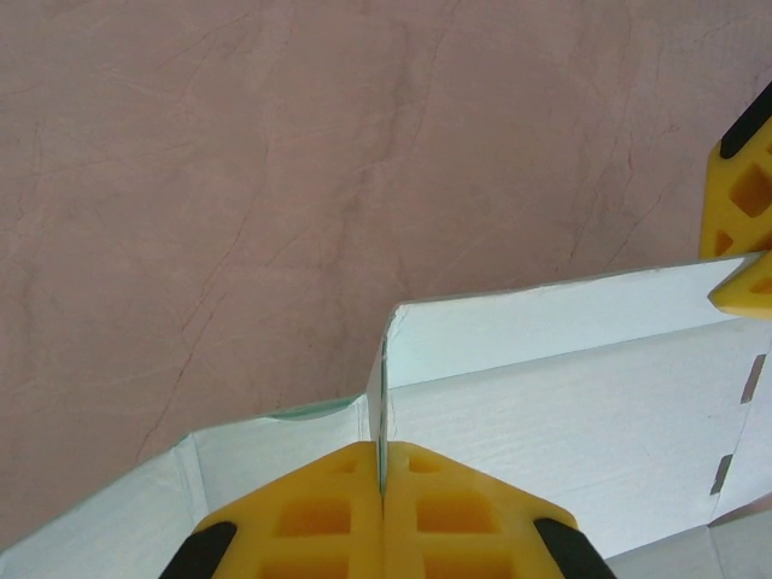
Prompt: How far off are the gripper fingertips from the paper box at [609, 395], in inches? No need to be exact.
Response: The paper box at [609, 395] is 4 in away.

